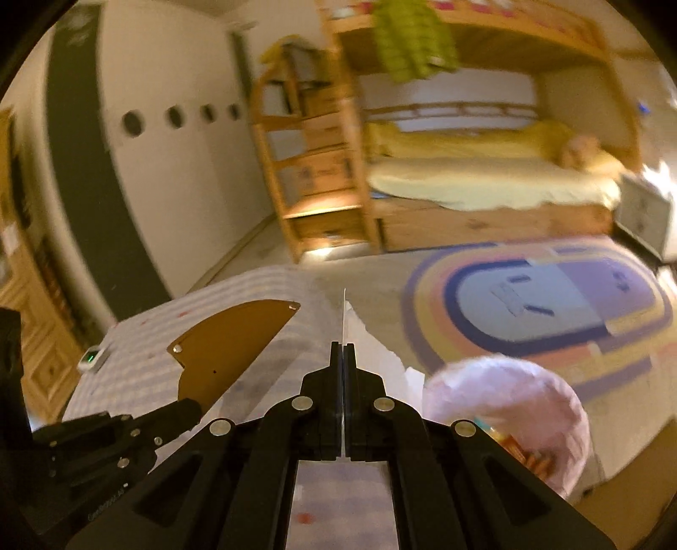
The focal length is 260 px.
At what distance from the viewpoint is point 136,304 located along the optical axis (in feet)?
3.200

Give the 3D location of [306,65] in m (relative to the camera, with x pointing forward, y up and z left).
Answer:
(1.459, 1.733, 0.277)

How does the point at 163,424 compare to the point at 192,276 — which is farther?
the point at 192,276

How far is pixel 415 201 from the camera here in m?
1.112

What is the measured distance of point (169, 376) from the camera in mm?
250

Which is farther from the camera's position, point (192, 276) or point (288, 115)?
point (288, 115)

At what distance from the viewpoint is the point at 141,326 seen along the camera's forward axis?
372mm

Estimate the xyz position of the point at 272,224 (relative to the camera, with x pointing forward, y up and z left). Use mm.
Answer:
(2263, 581, 634)

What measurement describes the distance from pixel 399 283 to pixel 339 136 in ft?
4.035

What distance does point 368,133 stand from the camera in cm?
164.3

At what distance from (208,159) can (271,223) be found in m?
0.909

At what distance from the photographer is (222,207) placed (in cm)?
167.7

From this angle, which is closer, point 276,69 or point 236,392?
point 236,392

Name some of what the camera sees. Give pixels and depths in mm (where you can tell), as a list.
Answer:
- oval striped rug [550,304]: 717 mm
- green light [91,359]

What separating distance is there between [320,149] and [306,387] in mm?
1733

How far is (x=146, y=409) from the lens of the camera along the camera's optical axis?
8.17 inches

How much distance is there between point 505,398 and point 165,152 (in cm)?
179.5

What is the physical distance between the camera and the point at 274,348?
266 millimetres
